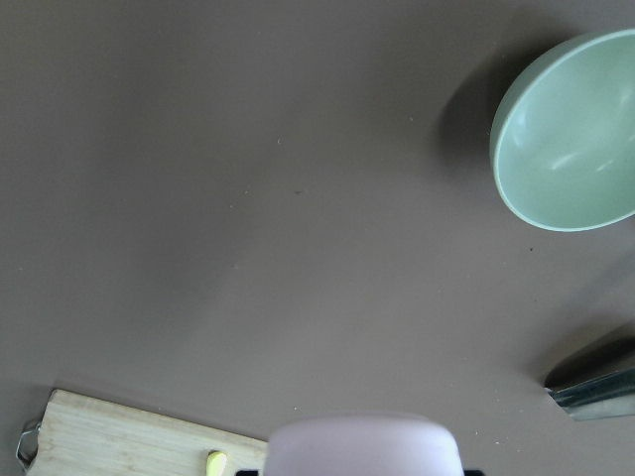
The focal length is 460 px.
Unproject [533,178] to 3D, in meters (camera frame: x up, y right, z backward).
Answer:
(0.043, 0.157, -0.336)

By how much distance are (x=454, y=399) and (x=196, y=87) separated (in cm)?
43.0

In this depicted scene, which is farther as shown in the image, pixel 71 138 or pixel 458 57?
pixel 71 138

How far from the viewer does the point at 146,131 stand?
0.329 metres

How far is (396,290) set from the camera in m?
0.425

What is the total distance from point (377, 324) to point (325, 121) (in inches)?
8.50

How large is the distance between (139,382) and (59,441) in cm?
13.5

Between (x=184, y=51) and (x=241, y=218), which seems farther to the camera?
(x=241, y=218)

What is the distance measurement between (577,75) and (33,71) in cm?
36.1

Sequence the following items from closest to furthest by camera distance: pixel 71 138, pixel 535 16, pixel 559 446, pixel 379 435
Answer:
pixel 379 435 < pixel 535 16 < pixel 71 138 < pixel 559 446

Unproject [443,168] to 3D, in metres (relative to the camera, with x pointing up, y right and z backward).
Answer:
(0.053, 0.096, -0.353)

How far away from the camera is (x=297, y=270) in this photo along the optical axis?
408mm

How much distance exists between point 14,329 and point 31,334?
0.016 meters

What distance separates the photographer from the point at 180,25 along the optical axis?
290mm

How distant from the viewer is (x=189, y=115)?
32.4 cm

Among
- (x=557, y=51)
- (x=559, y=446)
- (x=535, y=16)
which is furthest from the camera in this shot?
(x=559, y=446)

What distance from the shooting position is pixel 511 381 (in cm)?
51.0

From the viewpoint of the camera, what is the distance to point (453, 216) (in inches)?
14.96

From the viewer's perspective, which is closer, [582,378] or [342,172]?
[342,172]

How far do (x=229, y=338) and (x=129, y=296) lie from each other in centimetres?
10.4

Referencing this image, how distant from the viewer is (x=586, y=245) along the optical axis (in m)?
0.401

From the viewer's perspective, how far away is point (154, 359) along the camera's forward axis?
1.543 feet

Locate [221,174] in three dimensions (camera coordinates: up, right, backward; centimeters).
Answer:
(4.8, -7.4, -35.1)
